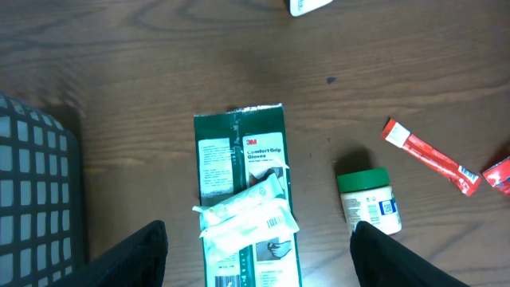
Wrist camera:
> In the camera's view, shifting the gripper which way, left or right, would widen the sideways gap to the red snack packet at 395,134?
left
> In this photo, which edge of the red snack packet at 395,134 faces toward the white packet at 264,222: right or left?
left
